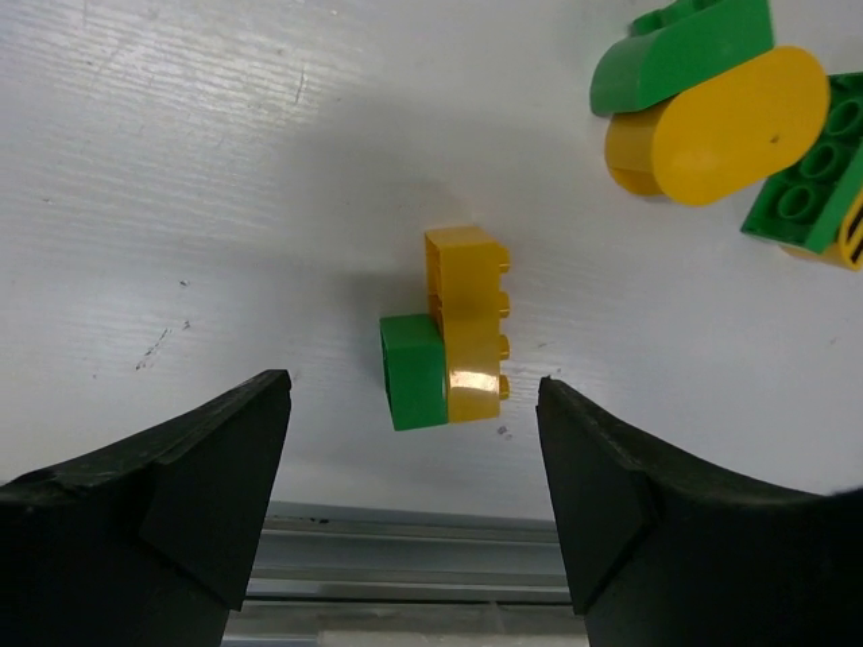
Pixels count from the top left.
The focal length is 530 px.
Prompt: If an outpainting tool extended the scene outward past the green lego seen at (414, 363), away from the green brick seen at (801, 205), which border would grow, right or left?
Response: left

Prompt: Is the green brick seen at (801, 205) neither left of the centre nor in the exact middle of the photo?
Response: yes

